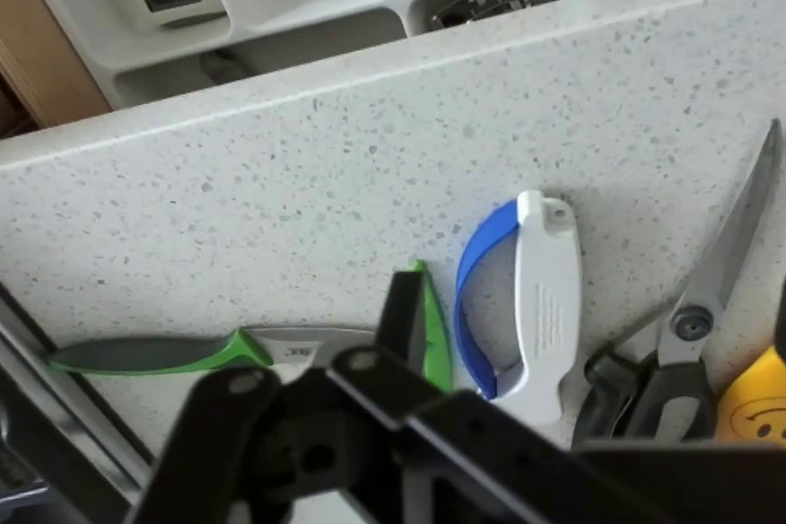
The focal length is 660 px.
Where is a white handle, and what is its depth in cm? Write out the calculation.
Position in the image: (545, 241)
Endpoints: (515, 306), (580, 313)
Span in pixels = √((580 − 515)² + (313 − 306)²) = 65 px
Real span ≈ 3.0 cm
Distance from the camera = focal length × real span ÷ span in pixels = 660 × 3.0 ÷ 65 = 30.5 cm
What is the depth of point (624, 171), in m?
0.275
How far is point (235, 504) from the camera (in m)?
0.083
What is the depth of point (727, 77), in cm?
24.9
